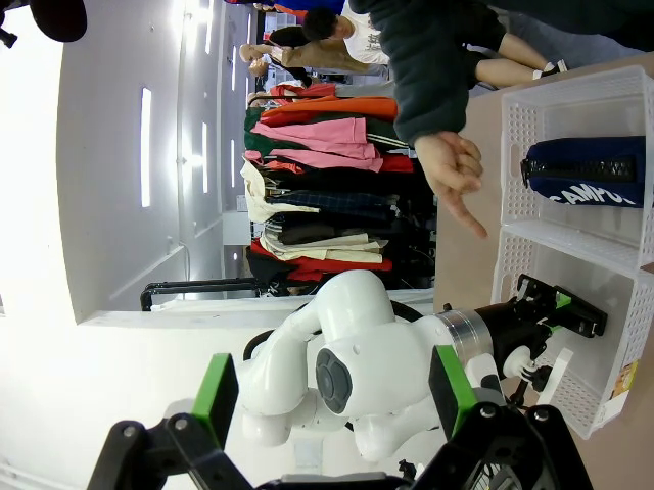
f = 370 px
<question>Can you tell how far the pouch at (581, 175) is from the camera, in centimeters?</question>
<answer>35.2 centimeters</answer>
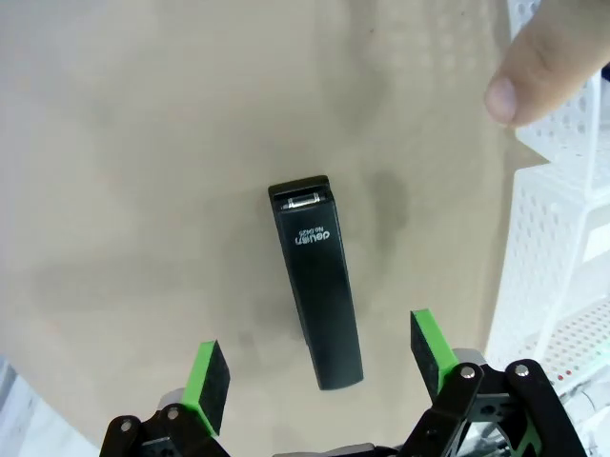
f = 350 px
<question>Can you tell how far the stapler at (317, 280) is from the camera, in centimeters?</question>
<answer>16.5 centimeters</answer>
